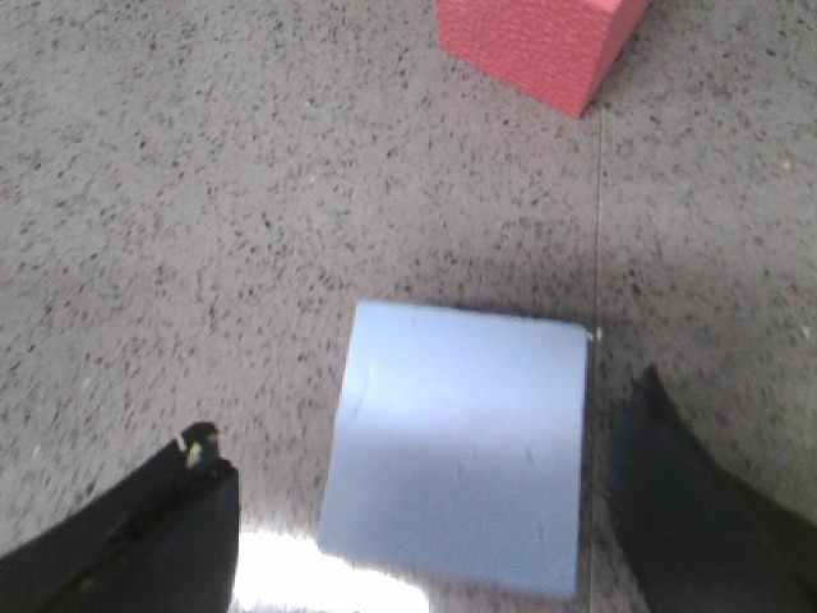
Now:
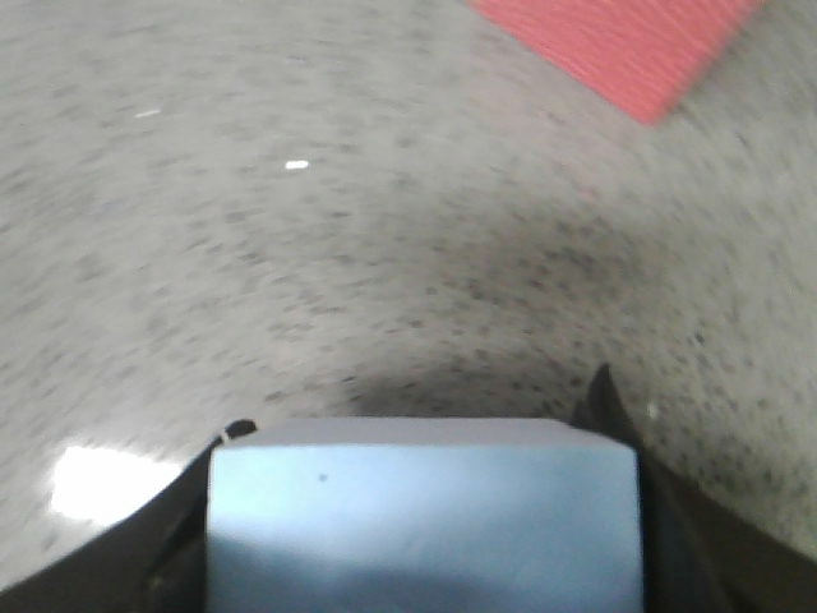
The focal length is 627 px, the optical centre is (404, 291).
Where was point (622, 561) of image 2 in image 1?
moved
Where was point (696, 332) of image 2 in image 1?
[629, 270]
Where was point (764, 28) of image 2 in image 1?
[664, 34]
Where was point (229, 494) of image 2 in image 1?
moved
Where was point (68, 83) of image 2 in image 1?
[146, 138]
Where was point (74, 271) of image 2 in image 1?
[159, 271]
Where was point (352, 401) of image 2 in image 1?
hidden
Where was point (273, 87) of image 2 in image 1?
[292, 124]
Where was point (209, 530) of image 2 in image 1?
moved
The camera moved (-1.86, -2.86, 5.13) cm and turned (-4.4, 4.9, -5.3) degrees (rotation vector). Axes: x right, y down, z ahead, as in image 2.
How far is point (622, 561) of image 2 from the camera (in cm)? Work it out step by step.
Match in image 1: it moved, so can't triangulate
Depth by eye ≈ 8.3 cm
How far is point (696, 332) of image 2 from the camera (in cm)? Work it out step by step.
Match in image 1: (629, 270)
Lens distortion: small
Corrected for the turn = (629, 270) rotated by (4.4, -4.9, 5.3) degrees = (574, 241)
Disparity in x = 574 - 696 = -122 px
Pixels from centre = 574 - 404 = 170 px
Depth = (focal length × move right - pixels from centre × move ahead) / disparity = (627 × (-1.86) - 170 × 5.13) / (-122) = (-1166.22 - 872.1) / (-122) = -2038.32 / (-122) = 16.7 cm
